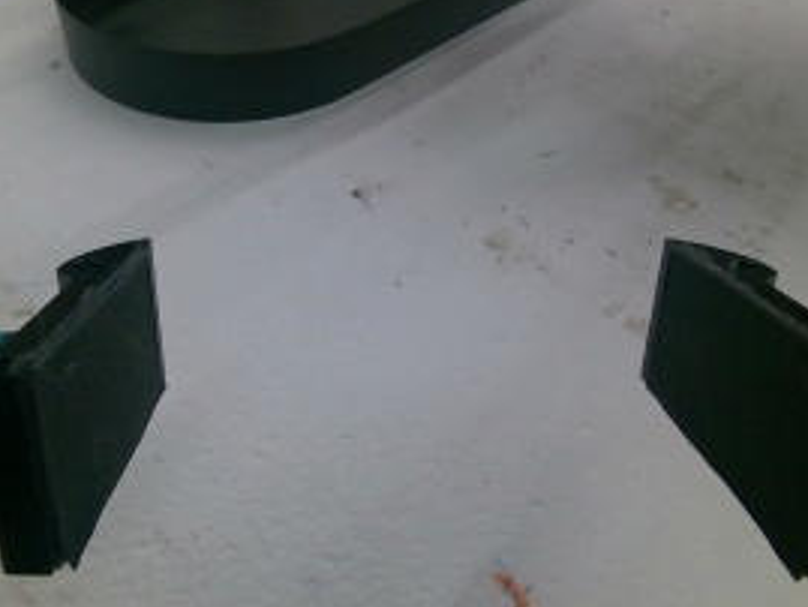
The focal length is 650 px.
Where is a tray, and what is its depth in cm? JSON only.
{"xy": [283, 64], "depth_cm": 25.0}
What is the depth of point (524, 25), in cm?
33.4
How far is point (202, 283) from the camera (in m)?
0.203
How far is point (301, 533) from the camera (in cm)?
15.1
